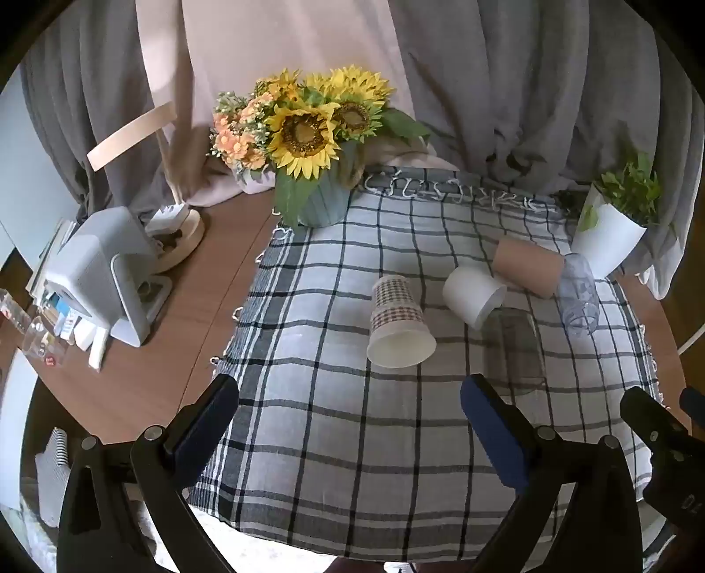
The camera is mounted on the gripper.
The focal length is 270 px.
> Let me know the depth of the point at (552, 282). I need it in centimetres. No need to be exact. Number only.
30
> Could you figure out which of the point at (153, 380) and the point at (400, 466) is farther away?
point at (153, 380)
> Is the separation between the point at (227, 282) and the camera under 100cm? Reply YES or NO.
YES
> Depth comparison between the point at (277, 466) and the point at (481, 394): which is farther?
point at (277, 466)
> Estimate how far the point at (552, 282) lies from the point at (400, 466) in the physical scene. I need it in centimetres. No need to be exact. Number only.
31
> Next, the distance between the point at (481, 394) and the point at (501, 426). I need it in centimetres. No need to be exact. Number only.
2
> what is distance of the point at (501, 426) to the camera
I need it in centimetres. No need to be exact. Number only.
7
